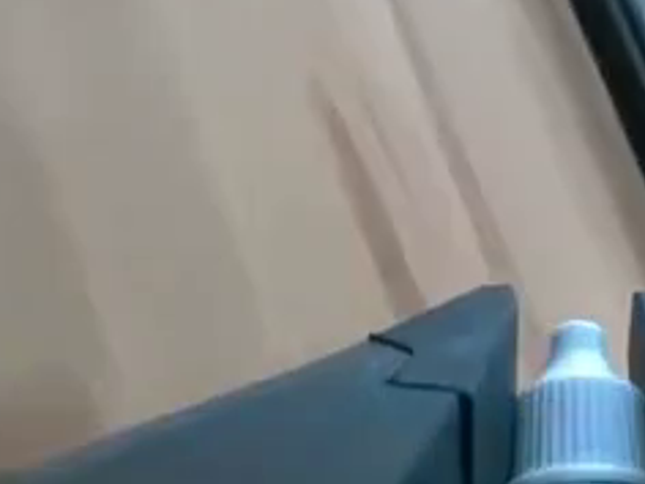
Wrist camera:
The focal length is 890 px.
- Camera-to-spot at 351,419 range?
(1) 0.04 m (2) 0.07 m
- 2
- Give the range difference of the spot at 116,159 relative to the spot at 362,354.
(1) 0.20 m (2) 0.06 m (3) 0.11 m
- 1
- Guess how far the spot at 403,408 is from the lens.
(1) 0.05 m (2) 0.07 m
- 2
- Say the depth of the spot at 255,433.
(1) 0.06 m (2) 0.19 m (3) 0.11 m (4) 0.04 m
- 1
- Let me know the depth of the spot at 362,406.
(1) 0.05 m (2) 0.07 m (3) 0.02 m (4) 0.03 m
- 2
- Distance of the spot at 564,304 from camera < 0.26 m?
(1) Yes (2) No
- 2
- Please estimate how far the spot at 255,433 lies from the spot at 362,354.
(1) 0.02 m (2) 0.04 m
- 1
- What's the as-the-crow-flies distance from the spot at 564,304 to the spot at 362,406?
(1) 0.16 m (2) 0.28 m
- 2
